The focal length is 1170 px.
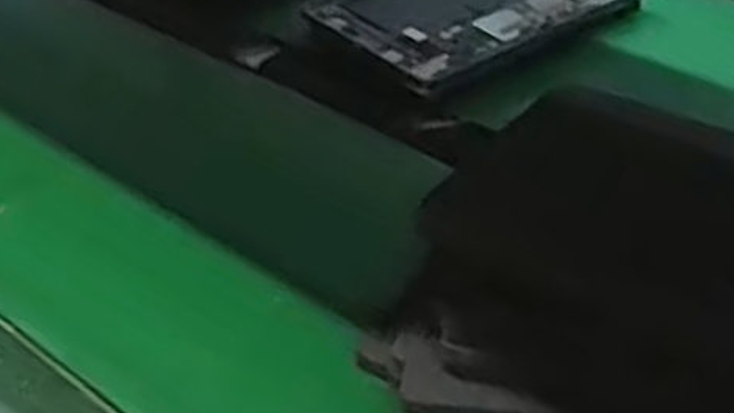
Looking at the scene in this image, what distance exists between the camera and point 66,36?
1.40 metres

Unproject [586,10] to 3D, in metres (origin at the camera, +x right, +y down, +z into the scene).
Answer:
(0.189, -0.169, 1.000)

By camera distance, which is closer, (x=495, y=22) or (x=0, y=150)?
(x=0, y=150)

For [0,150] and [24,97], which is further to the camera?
[24,97]

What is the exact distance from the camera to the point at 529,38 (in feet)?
3.15

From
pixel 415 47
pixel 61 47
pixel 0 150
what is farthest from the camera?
pixel 61 47

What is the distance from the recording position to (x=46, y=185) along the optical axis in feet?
2.74

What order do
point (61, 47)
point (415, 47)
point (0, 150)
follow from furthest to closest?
1. point (61, 47)
2. point (415, 47)
3. point (0, 150)

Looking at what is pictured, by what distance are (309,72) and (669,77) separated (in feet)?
0.96

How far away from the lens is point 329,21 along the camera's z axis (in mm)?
996

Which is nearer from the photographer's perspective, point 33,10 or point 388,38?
point 388,38

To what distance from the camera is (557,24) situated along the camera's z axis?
3.239ft

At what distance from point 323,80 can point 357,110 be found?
0.05 metres

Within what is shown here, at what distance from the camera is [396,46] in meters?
0.96

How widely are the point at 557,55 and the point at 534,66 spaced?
0.03m

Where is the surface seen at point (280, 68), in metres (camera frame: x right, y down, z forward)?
(-0.073, -0.117, 0.985)

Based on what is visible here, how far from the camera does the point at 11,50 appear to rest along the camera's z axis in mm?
1444

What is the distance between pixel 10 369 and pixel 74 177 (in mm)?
185

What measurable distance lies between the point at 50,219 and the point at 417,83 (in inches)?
11.90

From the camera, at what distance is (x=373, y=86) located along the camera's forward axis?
3.096 feet

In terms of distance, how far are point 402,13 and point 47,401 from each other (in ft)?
1.61

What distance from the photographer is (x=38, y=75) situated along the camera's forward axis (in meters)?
1.41

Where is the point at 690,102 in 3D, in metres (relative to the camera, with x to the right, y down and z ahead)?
(0.247, -0.079, 0.888)
